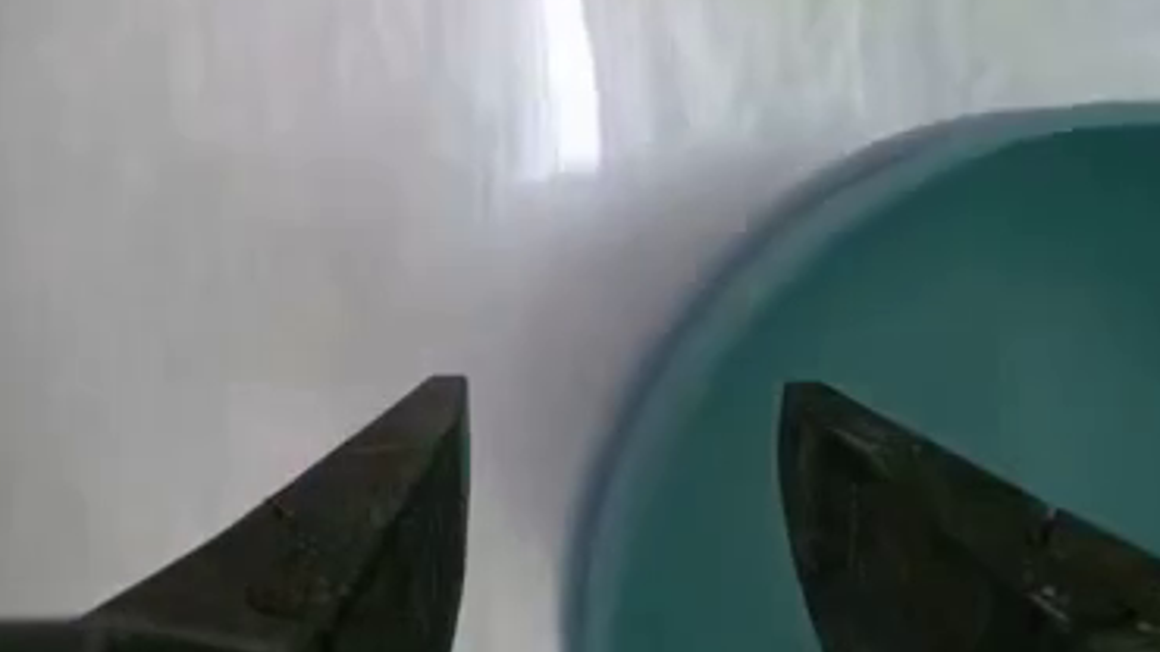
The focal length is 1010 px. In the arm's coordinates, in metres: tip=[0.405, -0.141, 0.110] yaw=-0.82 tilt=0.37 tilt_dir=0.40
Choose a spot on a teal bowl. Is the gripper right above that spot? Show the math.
Teal bowl: pixel (1117, 289)
Going straight down, the gripper lands at: (505, 324)
Error right in the picture ≈ 0.131 m
Error up in the picture ≈ 0.009 m
Picture right, in the arm's axes = (cos(yaw), sin(yaw)) = (cos(-0.82), sin(-0.82)) = (0.682, -0.731)
Picture up, in the arm's axes = (-sin(yaw), cos(yaw)) = (0.731, 0.682)
Move = error right × picture right + error up × picture up = 0.131 × (0.682, -0.731) + 0.009 × (0.731, 0.682) = (0.096, -0.090) m
Target = tip + move = (0.405, -0.141) + (0.096, -0.090) = (0.501, -0.231) m
Distance to move = √(0.096² + (-0.090)²) = 0.132 m
Lined up (within 0.02 m)? 0.132 ≥ 0.02, so no
